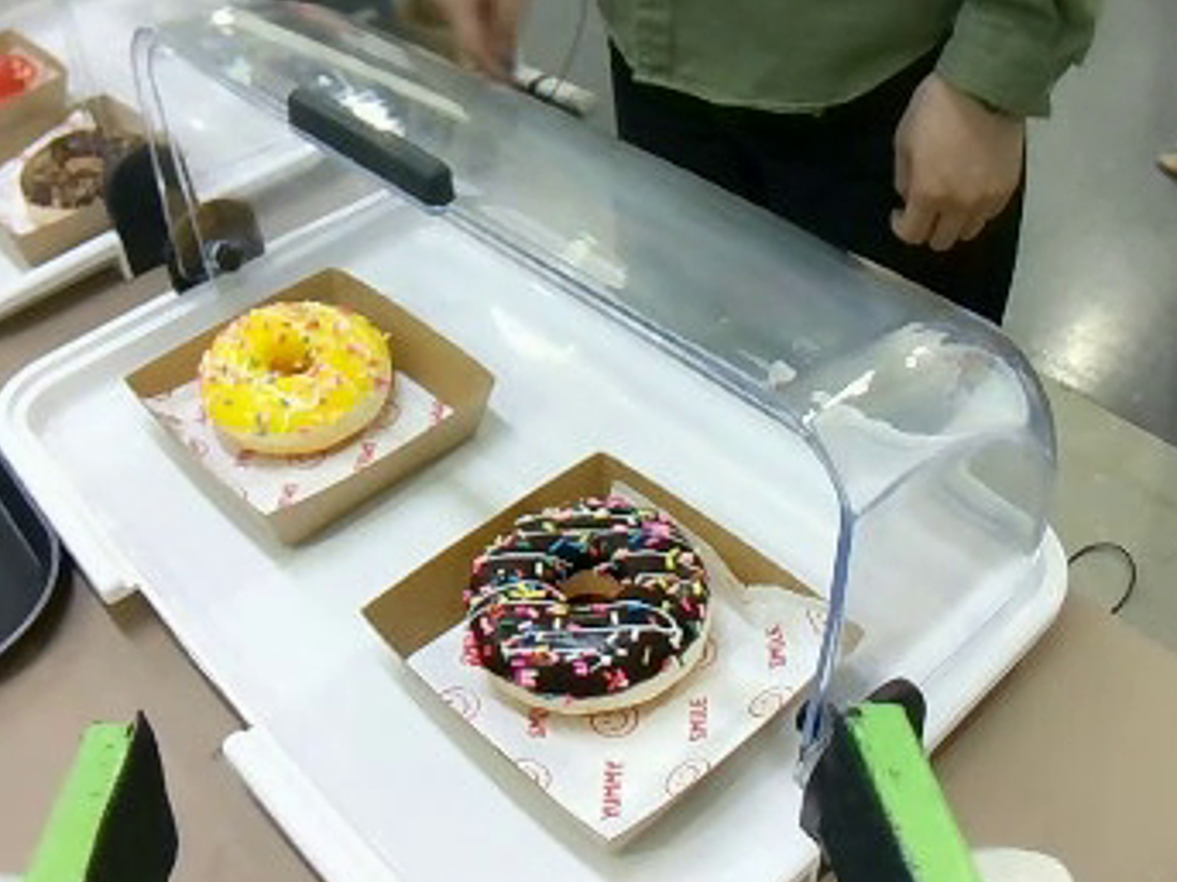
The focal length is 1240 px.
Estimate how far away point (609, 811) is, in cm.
41.4
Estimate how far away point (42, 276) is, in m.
0.687
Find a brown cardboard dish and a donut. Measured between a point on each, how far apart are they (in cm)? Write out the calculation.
Brown cardboard dish: at (423, 358), depth ≈ 60.4 cm
Donut: at (585, 598), depth ≈ 45.5 cm
Gap across the image ≈ 11.7 cm
Depth gap = 60.4 - 45.5 = 14.9 cm
Total distance = √(gap across the image² + depth gap²) = √(11.7² + 14.9²) = 18.9 cm
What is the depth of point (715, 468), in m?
0.556
